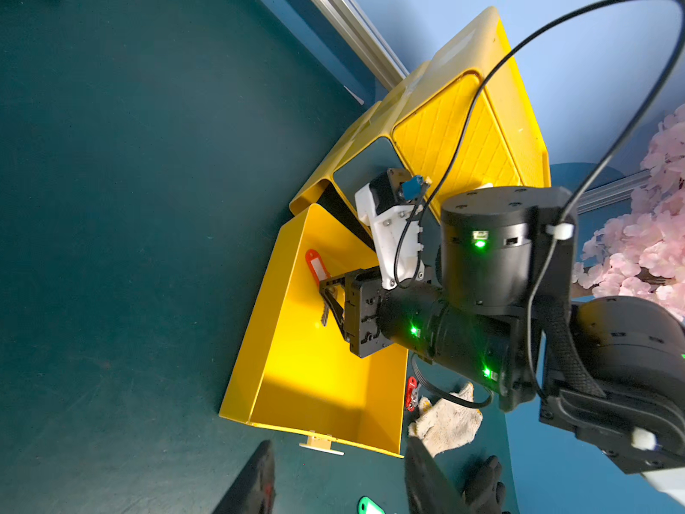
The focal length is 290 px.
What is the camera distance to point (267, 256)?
0.986 ft

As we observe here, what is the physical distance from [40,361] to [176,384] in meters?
0.080

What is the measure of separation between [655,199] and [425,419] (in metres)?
0.574

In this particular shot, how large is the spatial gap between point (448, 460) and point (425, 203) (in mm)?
413

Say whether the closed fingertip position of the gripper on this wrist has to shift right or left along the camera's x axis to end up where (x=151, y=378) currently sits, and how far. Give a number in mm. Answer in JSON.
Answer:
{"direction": "left", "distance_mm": 141}

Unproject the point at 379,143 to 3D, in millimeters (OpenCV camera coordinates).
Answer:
(32, -89, 248)

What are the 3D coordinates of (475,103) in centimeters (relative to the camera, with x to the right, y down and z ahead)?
(9.2, -10.0, 20.6)

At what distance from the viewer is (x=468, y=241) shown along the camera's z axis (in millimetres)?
144

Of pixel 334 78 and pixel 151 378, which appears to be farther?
pixel 334 78

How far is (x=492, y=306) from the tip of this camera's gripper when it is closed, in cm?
9.8

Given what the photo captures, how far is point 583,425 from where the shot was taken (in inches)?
5.39

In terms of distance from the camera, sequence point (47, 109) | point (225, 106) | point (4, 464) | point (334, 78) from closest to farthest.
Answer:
point (4, 464)
point (47, 109)
point (225, 106)
point (334, 78)

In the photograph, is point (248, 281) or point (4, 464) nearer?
point (4, 464)

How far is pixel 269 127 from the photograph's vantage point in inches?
13.55

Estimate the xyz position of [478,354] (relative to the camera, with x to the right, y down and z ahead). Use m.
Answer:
(0.079, 0.053, 0.165)

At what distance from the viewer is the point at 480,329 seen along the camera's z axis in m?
0.167

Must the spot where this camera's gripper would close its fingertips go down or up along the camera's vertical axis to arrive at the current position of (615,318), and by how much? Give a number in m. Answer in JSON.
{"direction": "up", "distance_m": 0.024}

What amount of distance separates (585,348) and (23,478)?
0.321 m

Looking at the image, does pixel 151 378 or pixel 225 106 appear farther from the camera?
pixel 225 106

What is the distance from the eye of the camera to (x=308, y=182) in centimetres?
35.4

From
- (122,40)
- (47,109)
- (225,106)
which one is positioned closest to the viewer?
(47,109)

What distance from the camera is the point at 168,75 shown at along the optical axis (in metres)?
0.275

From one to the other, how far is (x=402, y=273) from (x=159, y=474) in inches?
8.87

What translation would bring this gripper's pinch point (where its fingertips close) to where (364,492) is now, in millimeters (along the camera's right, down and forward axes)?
(25, 196, 222)

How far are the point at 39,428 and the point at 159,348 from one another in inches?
2.84

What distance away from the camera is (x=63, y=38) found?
0.225 meters

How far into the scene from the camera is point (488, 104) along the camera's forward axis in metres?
0.205
